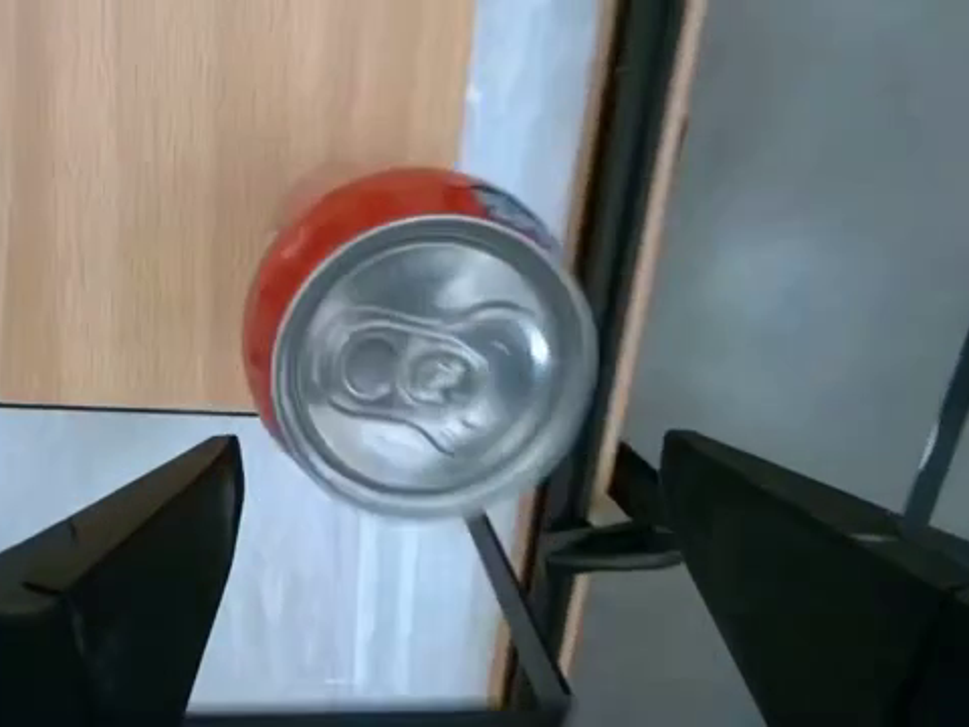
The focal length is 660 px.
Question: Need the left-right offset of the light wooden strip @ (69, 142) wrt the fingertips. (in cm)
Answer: 11.1 cm to the left

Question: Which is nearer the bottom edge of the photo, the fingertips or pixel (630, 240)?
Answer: the fingertips

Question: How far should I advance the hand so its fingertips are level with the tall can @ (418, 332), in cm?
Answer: 1.1 cm

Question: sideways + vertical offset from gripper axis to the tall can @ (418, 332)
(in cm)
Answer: 0.6 cm to the left; 2.1 cm up

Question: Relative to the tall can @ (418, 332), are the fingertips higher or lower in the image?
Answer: lower

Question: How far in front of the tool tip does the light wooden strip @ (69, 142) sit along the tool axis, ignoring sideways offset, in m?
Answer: 0.120 m

